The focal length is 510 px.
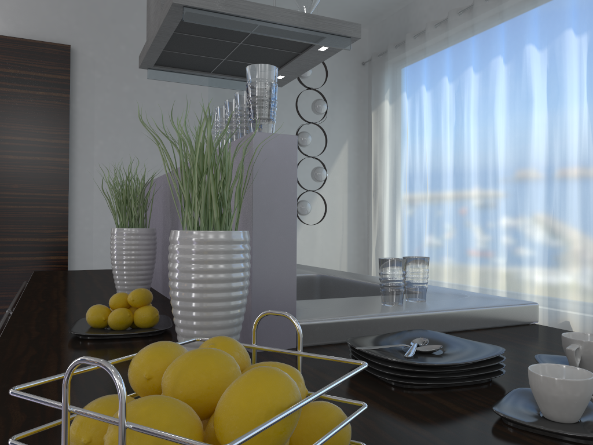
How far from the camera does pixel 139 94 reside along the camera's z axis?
4233 mm

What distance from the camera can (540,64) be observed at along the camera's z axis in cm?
386

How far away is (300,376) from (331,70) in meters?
5.88

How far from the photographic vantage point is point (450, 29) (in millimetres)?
4728

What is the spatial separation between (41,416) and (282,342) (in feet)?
1.62

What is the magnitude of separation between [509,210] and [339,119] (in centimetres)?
252

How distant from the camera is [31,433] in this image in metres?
0.36

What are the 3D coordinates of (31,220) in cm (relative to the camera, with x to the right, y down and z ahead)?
(-198, -2, 384)

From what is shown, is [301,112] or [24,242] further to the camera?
[301,112]

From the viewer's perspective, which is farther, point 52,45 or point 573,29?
point 52,45

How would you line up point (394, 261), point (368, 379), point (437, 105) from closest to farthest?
point (368, 379), point (394, 261), point (437, 105)

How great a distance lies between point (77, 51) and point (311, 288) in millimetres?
3026

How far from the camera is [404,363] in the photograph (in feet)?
2.61

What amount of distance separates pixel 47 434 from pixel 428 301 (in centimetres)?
101

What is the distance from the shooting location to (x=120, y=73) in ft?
13.7

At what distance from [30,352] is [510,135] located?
154 inches

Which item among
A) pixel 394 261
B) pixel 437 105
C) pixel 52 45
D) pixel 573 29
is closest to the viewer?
pixel 394 261

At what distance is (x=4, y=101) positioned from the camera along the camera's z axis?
3.77 metres

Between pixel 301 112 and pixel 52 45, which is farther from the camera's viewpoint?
pixel 301 112

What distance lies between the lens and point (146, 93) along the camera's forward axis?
426cm

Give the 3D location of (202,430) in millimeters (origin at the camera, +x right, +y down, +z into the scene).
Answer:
(-61, 135, 333)

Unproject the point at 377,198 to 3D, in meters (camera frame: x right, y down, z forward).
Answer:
(0.93, -0.27, 5.84)

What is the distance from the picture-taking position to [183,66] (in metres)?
3.01
